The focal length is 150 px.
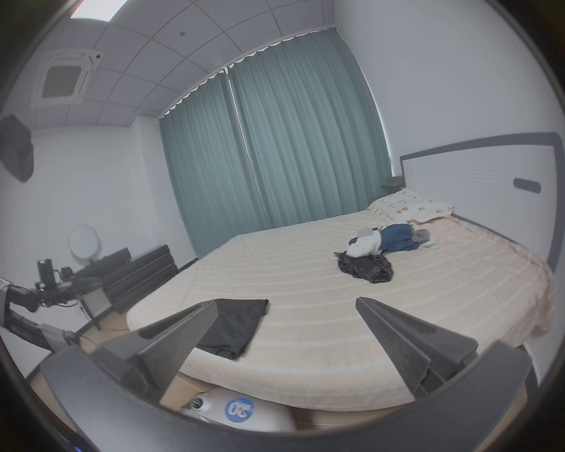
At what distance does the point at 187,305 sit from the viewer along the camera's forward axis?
0.627 m

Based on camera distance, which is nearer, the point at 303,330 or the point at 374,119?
the point at 303,330

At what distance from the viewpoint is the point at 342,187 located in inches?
68.40

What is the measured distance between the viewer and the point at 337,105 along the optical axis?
1444mm

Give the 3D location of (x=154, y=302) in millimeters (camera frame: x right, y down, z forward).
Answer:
(-756, 451, 675)

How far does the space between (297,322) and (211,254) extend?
1.202 m

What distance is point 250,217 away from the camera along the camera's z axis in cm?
216.1

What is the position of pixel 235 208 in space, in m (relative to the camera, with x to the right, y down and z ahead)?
(-0.685, -0.258, 2.184)

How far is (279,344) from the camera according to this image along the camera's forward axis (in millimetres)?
362

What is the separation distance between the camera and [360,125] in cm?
145.7

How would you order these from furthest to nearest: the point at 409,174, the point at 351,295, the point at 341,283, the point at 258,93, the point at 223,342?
1. the point at 258,93
2. the point at 409,174
3. the point at 341,283
4. the point at 351,295
5. the point at 223,342

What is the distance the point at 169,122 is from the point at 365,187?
337.8 centimetres

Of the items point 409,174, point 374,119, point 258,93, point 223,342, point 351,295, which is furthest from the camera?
point 258,93

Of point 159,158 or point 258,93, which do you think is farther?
point 159,158

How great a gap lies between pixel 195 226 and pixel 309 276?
8.126 ft

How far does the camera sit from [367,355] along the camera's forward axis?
0.258 meters

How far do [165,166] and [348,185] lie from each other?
3022mm

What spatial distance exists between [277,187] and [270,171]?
22.8cm

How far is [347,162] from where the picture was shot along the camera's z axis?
163.6 cm

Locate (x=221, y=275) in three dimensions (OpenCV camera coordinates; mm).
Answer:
(-375, 304, 881)

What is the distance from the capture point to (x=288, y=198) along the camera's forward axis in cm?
194.6

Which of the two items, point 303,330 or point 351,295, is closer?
point 303,330

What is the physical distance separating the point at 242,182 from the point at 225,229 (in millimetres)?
798
